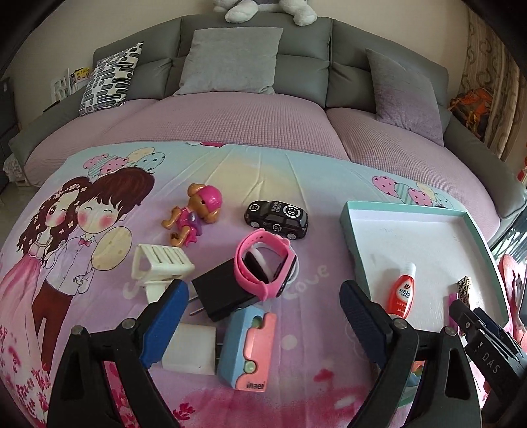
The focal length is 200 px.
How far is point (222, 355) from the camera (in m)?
0.121
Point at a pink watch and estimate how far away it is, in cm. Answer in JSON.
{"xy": [286, 274], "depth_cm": 15.1}
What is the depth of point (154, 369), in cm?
12.3
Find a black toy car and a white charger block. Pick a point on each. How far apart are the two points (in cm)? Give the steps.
Black toy car: at (277, 217), depth ≈ 21.5 cm
White charger block: at (191, 350), depth ≈ 12.3 cm
Difference in the image plane ≈ 12.2 cm
Depth difference = 21.5 - 12.3 = 9.2 cm
Distance = √(difference in the image plane² + depth difference²) = √(12.2² + 9.2²) = 15.3 cm
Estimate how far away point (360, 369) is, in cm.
13.3
